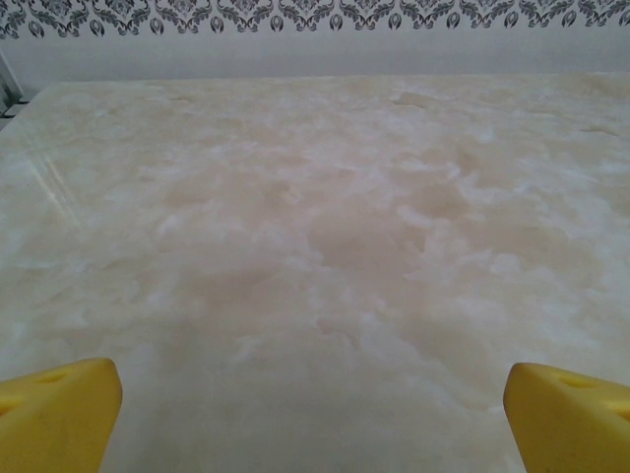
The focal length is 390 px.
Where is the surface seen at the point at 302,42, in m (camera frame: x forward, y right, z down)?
(0.400, -0.006, -0.204)

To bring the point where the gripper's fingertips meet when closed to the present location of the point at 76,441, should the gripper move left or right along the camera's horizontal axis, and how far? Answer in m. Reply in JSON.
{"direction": "left", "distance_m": 0.049}

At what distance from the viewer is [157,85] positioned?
1.275ft

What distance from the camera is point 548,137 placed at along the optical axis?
0.314 metres

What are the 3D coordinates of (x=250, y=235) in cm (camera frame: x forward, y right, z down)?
(24.0, -3.6, -0.3)

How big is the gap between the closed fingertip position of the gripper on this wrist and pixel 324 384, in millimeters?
86

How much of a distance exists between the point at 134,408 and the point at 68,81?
0.391 m

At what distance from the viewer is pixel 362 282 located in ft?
0.700

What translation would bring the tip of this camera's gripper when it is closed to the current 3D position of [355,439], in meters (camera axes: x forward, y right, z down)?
(0.064, 0.019, 0.047)

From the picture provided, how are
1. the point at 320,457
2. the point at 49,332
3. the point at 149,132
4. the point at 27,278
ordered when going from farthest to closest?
1. the point at 149,132
2. the point at 27,278
3. the point at 49,332
4. the point at 320,457

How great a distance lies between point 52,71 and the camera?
1.332 feet

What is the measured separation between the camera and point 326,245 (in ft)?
0.763

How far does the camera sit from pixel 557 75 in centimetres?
39.6

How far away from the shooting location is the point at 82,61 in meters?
0.401

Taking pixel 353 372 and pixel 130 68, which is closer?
pixel 353 372

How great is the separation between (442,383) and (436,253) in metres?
0.080

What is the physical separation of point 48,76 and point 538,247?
19.15 inches

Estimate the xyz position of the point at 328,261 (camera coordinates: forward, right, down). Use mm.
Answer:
(224, 11, 13)

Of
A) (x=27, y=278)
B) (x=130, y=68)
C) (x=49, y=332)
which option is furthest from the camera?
(x=130, y=68)

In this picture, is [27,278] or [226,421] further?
[27,278]

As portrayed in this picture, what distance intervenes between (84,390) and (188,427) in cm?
9.3

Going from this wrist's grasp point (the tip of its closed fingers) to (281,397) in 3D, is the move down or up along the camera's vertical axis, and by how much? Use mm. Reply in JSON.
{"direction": "down", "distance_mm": 35}

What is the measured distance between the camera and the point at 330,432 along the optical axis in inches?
6.28

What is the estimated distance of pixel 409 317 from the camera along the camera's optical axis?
197mm

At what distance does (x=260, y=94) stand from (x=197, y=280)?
22.6cm

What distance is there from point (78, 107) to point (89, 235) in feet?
0.605

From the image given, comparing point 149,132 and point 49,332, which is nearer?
point 49,332
